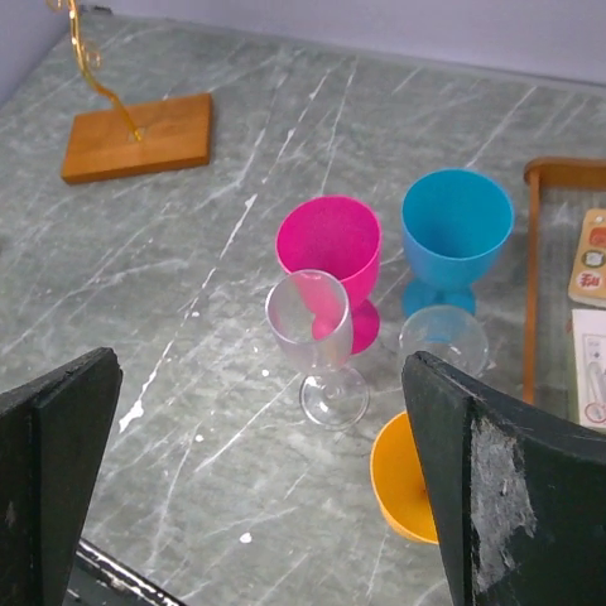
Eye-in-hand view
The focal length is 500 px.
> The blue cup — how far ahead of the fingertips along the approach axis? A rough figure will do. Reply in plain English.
About 247 millimetres.
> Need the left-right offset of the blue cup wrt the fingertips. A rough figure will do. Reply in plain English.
That's 154 millimetres right.
